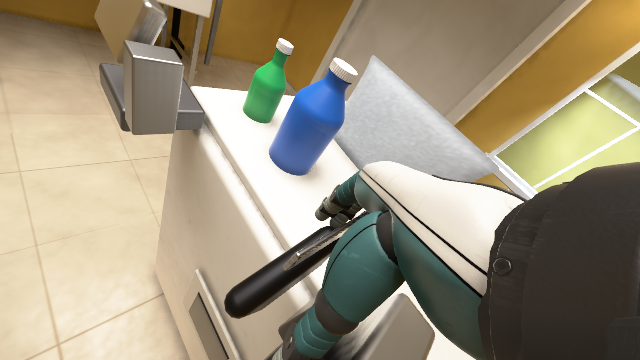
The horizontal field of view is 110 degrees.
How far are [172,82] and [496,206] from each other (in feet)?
1.31

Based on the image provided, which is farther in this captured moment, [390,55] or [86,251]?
[390,55]

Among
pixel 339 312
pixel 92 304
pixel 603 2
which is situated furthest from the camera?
pixel 603 2

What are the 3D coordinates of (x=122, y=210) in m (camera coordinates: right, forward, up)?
(-1.107, 1.280, -0.171)

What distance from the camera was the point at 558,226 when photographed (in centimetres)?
3.8

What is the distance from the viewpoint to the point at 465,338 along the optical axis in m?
0.05

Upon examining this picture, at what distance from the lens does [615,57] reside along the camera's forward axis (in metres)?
1.44

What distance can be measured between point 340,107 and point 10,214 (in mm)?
1606

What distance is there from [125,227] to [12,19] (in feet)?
6.59

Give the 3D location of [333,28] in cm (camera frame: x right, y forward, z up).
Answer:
(15.8, 267.8, 177.8)

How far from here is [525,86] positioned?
5.656 feet

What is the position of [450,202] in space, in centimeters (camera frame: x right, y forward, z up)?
(3.8, 6.6, -0.7)

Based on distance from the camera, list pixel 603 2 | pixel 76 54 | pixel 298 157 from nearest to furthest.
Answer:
pixel 298 157 → pixel 603 2 → pixel 76 54

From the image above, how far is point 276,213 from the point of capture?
417 mm

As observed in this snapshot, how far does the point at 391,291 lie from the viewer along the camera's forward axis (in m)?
0.09

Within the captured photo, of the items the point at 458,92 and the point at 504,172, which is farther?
the point at 458,92

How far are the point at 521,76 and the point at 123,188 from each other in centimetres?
284.3

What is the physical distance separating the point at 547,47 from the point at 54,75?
11.416 ft

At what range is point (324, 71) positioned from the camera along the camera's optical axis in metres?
2.67

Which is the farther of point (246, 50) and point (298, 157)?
point (246, 50)

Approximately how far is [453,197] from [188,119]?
1.686 ft

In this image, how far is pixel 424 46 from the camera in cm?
198.4

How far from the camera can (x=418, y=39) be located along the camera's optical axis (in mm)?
2004
